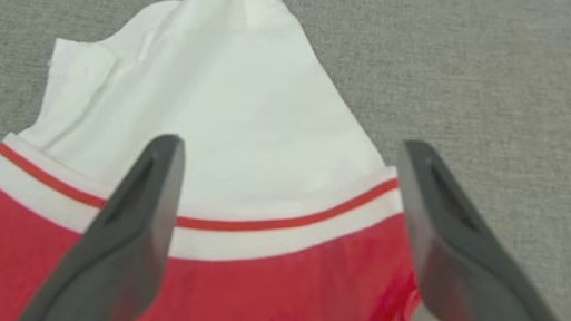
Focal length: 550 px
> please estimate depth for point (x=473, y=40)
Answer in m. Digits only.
0.239
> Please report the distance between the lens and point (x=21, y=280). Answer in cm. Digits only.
17.9
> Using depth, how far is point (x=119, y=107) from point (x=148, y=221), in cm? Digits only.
12.8
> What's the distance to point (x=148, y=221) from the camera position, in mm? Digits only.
84
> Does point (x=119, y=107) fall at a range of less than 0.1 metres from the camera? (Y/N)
N
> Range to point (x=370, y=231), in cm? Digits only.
18.1
